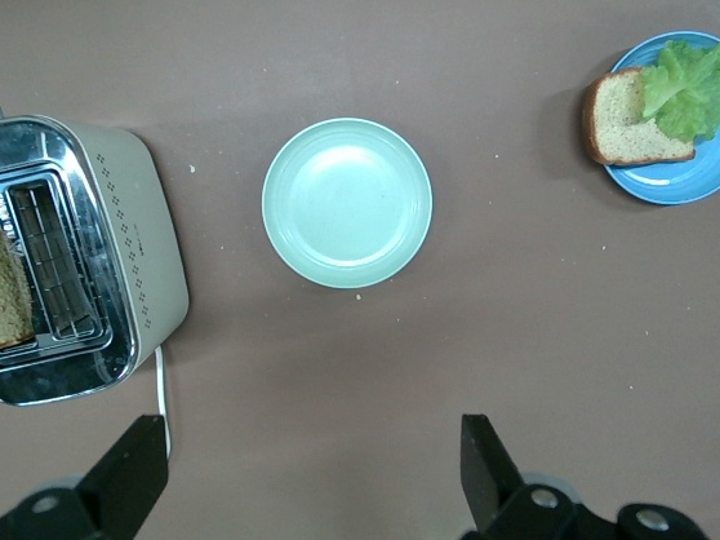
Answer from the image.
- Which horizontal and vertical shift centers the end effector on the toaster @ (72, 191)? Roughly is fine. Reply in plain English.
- The gripper is lined up with the toaster once it moves 22 cm to the left and 8 cm up.
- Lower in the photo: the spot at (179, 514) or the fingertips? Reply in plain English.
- The spot at (179, 514) is lower in the photo.
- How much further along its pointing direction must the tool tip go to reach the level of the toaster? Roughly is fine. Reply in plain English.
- In the gripper's forward direction, the gap from the tips to the toaster measures 26 cm.
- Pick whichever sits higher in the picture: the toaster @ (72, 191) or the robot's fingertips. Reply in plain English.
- In the picture, the toaster @ (72, 191) appears higher than the robot's fingertips.
